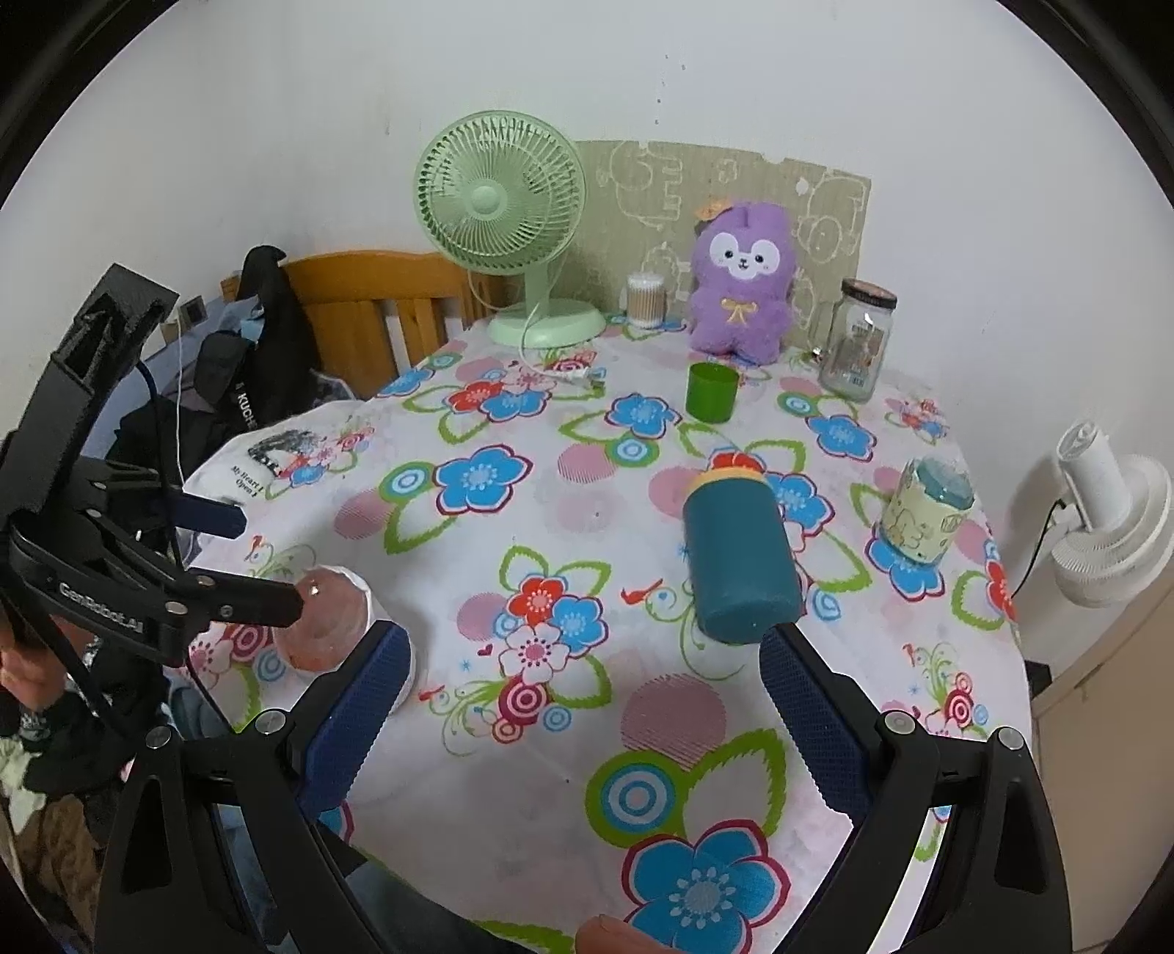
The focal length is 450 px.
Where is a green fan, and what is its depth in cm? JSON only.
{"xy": [499, 180], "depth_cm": 40.0}
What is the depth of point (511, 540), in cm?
33.1
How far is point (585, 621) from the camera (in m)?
0.278
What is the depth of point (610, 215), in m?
0.580
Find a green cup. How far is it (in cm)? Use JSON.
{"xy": [711, 392], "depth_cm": 41.8}
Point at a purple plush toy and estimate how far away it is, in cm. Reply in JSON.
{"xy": [743, 256], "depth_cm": 48.5}
